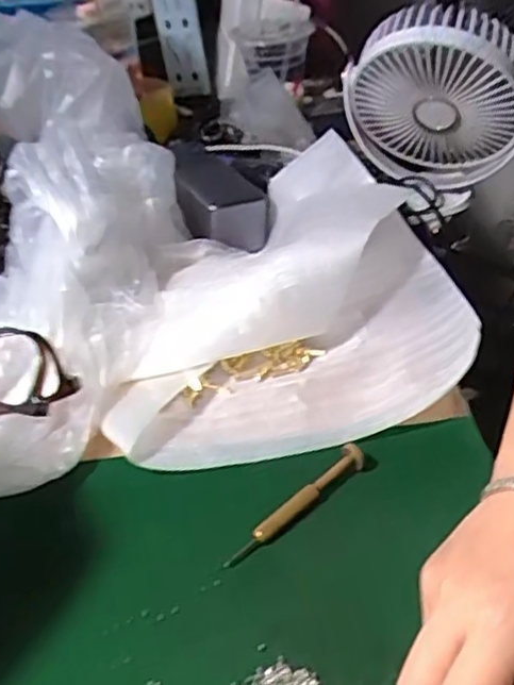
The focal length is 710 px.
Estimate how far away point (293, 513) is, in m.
0.37
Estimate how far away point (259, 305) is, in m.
0.45
